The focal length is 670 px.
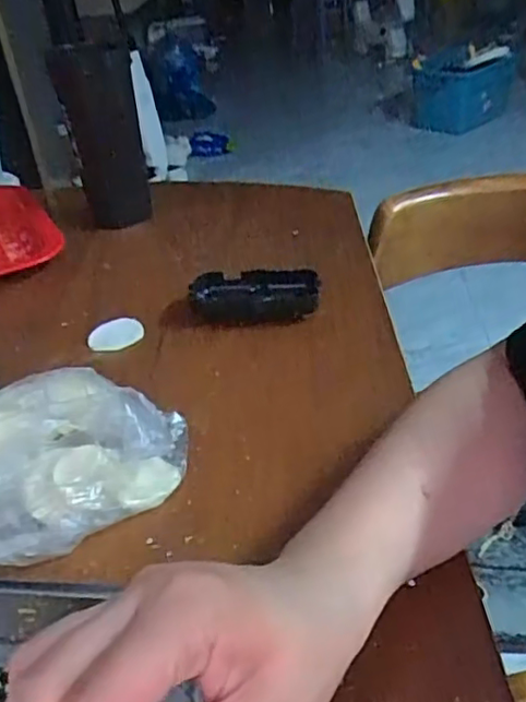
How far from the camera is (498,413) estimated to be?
365 mm

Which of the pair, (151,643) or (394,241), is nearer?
(151,643)

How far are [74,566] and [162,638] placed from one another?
0.630ft

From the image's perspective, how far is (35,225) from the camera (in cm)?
78.6

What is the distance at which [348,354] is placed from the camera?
1.760 feet

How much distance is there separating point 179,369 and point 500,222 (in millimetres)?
685

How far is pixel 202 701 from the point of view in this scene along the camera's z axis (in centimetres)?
21.6

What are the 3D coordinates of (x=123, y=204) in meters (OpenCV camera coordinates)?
(-0.195, -0.204, 0.949)

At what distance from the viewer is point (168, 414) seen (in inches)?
18.66

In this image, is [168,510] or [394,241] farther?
[394,241]

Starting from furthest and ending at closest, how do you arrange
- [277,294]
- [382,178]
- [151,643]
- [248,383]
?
[382,178] > [277,294] > [248,383] > [151,643]

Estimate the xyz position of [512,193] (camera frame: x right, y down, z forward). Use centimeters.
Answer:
(37.3, -23.4, 101.1)

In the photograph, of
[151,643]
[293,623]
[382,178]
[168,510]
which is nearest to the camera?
[151,643]

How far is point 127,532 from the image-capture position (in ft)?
1.27

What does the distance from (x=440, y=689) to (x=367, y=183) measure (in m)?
0.74

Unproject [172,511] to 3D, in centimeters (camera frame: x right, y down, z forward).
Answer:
(-5.5, 9.8, 40.5)

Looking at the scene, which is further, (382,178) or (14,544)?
(382,178)

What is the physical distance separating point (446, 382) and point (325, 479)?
0.313 feet

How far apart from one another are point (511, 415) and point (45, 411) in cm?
26.6

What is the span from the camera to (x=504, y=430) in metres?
0.36

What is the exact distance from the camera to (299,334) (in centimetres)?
55.3

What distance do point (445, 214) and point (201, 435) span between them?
2.199 feet

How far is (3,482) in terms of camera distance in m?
0.39
